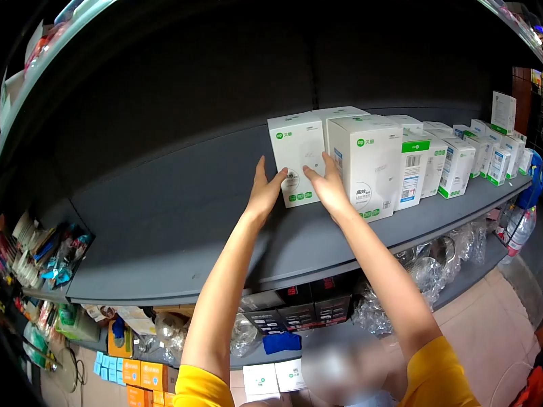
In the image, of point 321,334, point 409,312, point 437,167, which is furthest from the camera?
point 321,334

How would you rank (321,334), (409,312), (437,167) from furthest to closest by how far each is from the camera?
(321,334) > (437,167) > (409,312)

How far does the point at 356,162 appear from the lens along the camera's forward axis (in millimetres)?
312

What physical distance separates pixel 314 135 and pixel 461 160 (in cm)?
35.1

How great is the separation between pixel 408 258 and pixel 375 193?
0.346 meters

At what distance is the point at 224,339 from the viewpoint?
0.699ft

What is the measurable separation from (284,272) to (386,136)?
28.7 centimetres

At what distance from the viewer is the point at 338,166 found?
1.213 ft

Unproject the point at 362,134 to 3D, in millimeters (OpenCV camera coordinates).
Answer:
(137, -107, 287)

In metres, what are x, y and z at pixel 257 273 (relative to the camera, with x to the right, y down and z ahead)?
(-0.027, 0.126, 0.360)

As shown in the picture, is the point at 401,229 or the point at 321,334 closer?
the point at 401,229

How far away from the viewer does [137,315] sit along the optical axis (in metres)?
0.582

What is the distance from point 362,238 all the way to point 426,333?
0.162 meters

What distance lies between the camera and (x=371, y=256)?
10.03 inches

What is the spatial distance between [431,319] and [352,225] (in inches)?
6.94

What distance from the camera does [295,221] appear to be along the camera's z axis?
1.449 feet

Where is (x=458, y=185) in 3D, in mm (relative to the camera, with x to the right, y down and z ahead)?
(454, -44, 359)

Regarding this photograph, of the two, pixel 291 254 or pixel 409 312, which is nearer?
pixel 409 312

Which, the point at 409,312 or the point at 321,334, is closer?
the point at 409,312

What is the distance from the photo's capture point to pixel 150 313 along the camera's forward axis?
0.596m

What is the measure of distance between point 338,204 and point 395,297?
160mm

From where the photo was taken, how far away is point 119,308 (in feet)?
1.893

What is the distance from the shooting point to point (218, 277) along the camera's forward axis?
250 millimetres
